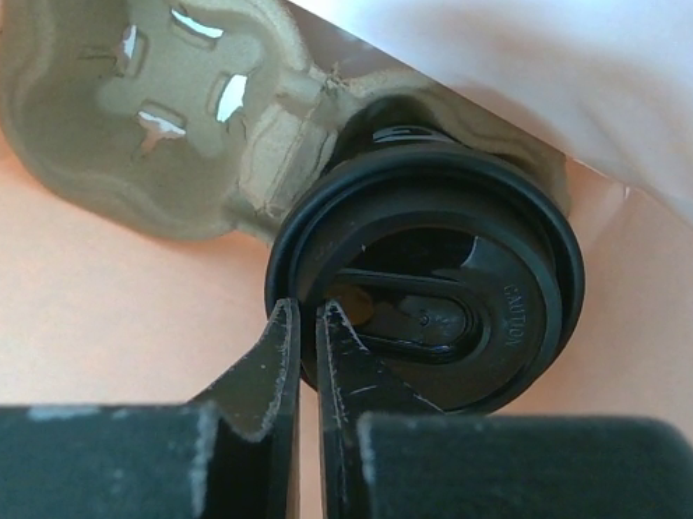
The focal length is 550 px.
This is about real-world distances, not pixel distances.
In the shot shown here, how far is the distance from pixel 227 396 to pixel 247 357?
0.061 feet

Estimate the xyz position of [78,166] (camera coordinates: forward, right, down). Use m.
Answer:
(0.185, -0.094, -0.033)

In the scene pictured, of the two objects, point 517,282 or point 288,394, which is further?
point 517,282

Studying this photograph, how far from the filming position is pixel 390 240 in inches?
5.69

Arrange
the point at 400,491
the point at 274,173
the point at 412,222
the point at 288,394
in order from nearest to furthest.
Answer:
the point at 400,491
the point at 288,394
the point at 412,222
the point at 274,173

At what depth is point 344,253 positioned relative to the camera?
0.14m

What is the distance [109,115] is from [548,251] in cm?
15.0

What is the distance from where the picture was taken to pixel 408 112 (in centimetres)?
18.0

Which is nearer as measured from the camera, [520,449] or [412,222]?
[520,449]

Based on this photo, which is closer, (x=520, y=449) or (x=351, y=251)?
(x=520, y=449)

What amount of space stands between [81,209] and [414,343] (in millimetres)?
129

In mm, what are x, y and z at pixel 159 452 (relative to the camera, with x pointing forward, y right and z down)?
(33, -11, 12)

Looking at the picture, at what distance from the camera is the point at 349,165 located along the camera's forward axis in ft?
0.47

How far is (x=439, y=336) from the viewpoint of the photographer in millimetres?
156

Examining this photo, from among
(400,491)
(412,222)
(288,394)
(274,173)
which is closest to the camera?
(400,491)

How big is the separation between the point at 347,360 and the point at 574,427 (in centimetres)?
6.6

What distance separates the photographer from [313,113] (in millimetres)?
175

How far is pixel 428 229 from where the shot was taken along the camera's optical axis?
0.469 ft

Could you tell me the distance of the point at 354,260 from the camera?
0.480ft

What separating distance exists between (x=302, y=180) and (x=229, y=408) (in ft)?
0.39

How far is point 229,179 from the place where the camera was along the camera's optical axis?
194 millimetres

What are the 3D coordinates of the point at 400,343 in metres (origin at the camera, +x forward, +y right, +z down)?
(0.158, 0.015, 0.024)

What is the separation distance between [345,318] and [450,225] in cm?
3.6
